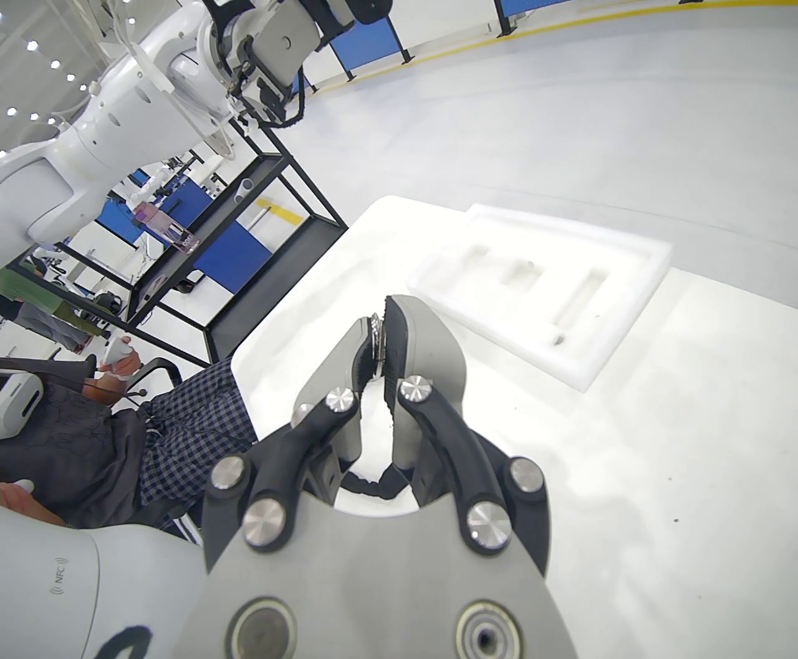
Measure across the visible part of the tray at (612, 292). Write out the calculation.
Actual span ≈ 30.0 cm
Opposite edges: (460, 226), (633, 323)
Span in the image = √((633 - 460)² + (323 - 226)²) = 198 px
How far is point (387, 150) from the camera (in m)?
2.324
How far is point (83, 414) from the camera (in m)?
0.721
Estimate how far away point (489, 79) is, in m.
2.130
